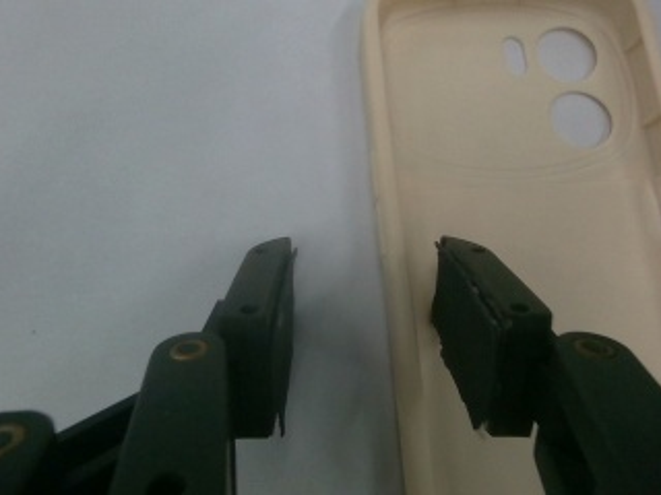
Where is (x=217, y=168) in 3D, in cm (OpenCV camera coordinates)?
(-3.0, -2.1, 11.7)

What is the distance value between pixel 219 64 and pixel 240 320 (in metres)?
0.085

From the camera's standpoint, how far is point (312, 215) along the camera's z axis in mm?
117

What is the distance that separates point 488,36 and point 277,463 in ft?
0.428

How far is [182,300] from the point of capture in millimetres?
109

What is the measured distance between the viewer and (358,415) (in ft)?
0.352

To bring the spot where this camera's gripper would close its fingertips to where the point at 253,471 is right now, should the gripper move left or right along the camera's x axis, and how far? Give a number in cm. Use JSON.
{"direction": "left", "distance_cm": 2.5}

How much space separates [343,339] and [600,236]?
75 mm

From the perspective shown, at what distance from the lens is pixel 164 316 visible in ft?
0.355

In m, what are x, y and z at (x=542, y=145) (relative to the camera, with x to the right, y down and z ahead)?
(0.060, -0.029, 0.127)

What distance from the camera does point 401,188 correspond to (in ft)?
0.394

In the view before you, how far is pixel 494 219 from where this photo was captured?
120 mm

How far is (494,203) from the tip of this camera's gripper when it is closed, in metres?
0.042

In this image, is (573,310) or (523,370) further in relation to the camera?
(573,310)

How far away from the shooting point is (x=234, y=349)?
6.8 centimetres

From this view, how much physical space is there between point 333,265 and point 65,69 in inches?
3.54

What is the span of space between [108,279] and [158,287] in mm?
12

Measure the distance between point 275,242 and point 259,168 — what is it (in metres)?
0.024

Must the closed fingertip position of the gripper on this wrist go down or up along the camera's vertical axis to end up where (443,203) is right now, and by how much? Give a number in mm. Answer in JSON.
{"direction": "up", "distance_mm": 19}

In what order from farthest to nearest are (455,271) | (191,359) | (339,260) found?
(339,260), (455,271), (191,359)

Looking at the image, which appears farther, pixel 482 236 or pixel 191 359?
pixel 482 236

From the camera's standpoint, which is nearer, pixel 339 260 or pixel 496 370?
pixel 496 370

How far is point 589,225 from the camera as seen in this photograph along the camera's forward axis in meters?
0.122

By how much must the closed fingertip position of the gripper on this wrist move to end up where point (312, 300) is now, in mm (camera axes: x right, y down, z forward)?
(-12, 6, -1)

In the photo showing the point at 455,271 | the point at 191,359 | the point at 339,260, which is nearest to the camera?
the point at 191,359

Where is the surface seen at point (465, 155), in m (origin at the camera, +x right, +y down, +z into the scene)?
(0.037, -0.025, 0.124)

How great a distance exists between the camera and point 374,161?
120 millimetres
